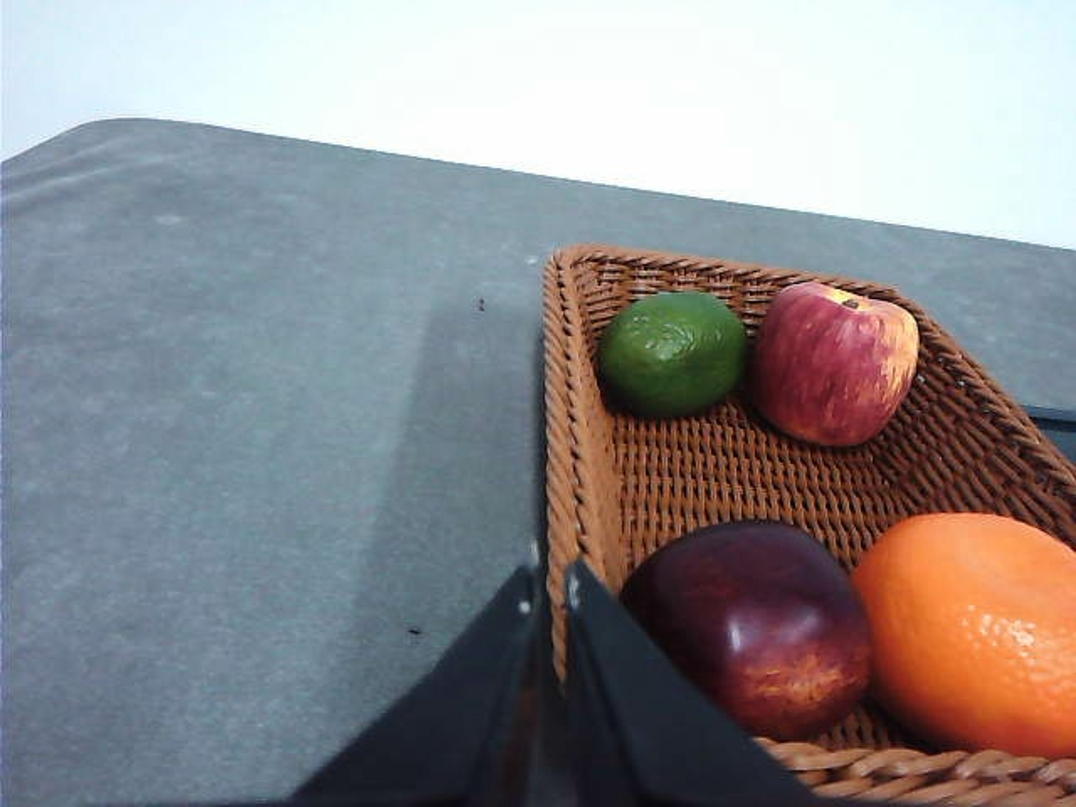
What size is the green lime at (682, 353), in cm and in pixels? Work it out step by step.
True size ≈ 7.0 cm
Endpoints: (599, 353), (745, 353)
Apparent size = 745 − 599 = 146 px
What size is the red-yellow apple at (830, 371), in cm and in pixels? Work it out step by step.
True size ≈ 6.8 cm
Endpoints: (811, 440), (852, 294)
Apparent size = √((852 − 811)² + (440 − 294)²) = 152 px
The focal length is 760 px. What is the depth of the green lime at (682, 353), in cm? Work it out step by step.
Distance from the camera = focal length × true size ÷ apparent size = 760 × 7.0 ÷ 146 = 36.4 cm
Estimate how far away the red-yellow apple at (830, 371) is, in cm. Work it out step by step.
Distance from the camera = focal length × true size ÷ apparent size = 760 × 6.8 ÷ 152 = 34.0 cm
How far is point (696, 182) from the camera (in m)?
0.725
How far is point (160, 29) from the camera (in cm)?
64.5
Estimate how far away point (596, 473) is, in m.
0.259
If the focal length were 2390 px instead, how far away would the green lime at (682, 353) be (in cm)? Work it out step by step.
Distance from the camera = focal length × true size ÷ apparent size = 2390 × 7.0 ÷ 146 = 114.6 cm
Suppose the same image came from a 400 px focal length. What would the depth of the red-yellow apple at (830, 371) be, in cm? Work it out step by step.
Distance from the camera = focal length × true size ÷ apparent size = 400 × 6.8 ÷ 152 = 17.9 cm
